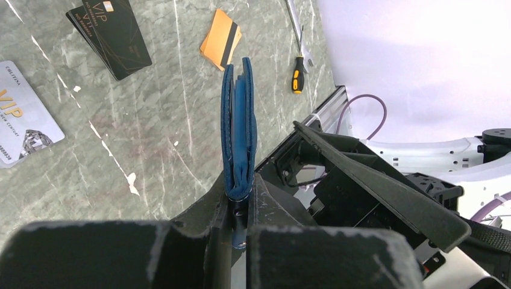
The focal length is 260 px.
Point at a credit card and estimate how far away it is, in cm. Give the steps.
Location: (111, 13)
Edges: (98, 40), (137, 24)
Span in pixels = √((137 − 98)² + (40 − 24)²) = 42 px
Real span ≈ 5.4 cm
Depth = focal length × real span / span in pixels = 260 × 5.4 / 42 = 33.4 cm
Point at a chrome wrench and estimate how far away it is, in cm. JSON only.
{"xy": [307, 56], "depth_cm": 62.9}
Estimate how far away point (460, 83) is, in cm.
59.5
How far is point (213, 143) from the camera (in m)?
0.443
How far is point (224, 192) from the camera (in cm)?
10.6
